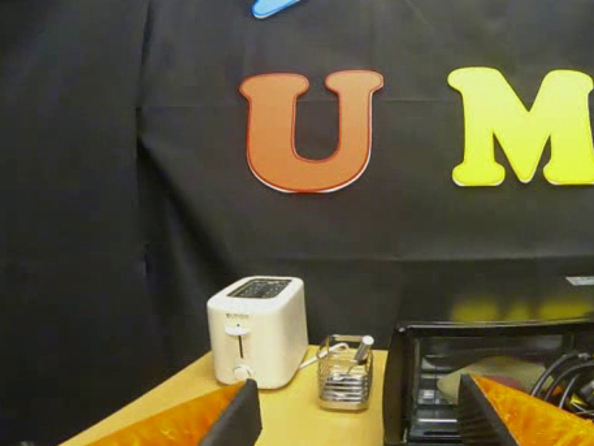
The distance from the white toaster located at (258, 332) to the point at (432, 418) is 26.5cm.
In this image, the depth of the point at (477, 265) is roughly 74.8cm.
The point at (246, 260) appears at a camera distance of 87.4cm.
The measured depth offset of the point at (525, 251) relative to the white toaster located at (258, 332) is 16.2cm.
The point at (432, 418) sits 41.1cm from the camera.
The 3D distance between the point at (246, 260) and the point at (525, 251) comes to 57.2cm.
